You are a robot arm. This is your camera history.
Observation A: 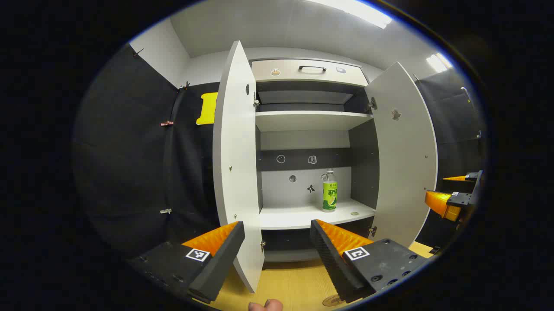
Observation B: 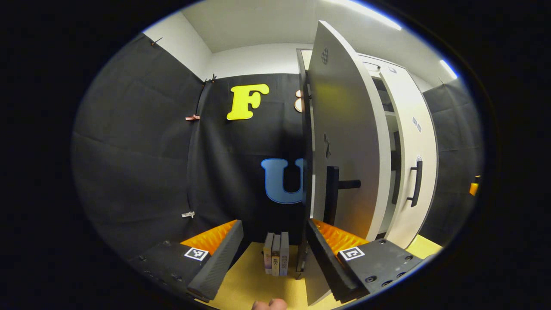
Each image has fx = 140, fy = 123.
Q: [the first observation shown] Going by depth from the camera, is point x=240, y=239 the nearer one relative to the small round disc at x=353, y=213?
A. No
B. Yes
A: B
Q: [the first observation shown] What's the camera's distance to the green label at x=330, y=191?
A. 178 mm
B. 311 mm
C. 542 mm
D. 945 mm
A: C
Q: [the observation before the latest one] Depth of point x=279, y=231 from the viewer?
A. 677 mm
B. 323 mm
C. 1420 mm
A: A
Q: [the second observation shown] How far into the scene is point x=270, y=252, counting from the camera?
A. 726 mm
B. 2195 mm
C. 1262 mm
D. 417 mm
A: D
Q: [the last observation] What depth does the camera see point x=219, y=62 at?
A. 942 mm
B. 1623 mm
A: A
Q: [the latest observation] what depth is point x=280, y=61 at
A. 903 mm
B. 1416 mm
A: A
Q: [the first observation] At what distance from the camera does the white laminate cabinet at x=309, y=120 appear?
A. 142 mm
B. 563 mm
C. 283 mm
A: B
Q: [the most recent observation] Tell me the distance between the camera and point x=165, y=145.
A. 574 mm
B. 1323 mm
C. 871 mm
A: A
